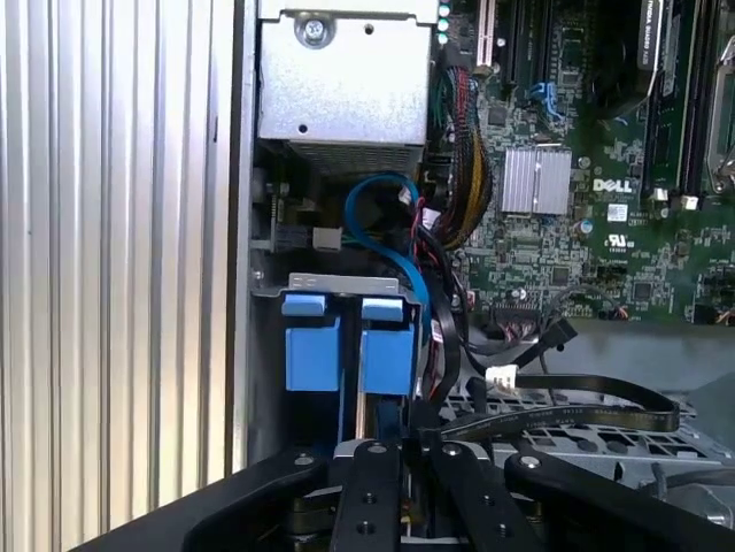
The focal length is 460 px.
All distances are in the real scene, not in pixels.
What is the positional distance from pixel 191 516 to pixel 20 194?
1.188 ft

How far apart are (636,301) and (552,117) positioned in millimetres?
140

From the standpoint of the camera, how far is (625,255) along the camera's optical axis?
311 millimetres

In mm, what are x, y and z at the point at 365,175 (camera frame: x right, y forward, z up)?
(-1, 235, 55)

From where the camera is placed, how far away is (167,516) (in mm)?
85

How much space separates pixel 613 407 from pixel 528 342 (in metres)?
0.141

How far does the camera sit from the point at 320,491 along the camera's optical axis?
0.346 ft

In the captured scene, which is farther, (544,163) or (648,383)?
(648,383)

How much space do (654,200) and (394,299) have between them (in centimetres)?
23.0

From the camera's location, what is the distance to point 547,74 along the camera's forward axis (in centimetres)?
29.5

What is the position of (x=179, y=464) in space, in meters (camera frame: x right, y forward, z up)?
(-0.148, 0.354, -0.144)

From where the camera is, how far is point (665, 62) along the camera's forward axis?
0.287m

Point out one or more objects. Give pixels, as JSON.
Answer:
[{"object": "flat black cable", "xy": [562, 414]}]

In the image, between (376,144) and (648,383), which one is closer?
(376,144)

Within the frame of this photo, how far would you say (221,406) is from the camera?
35.0cm

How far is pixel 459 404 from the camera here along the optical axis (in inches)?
12.18

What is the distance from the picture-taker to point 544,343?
298mm
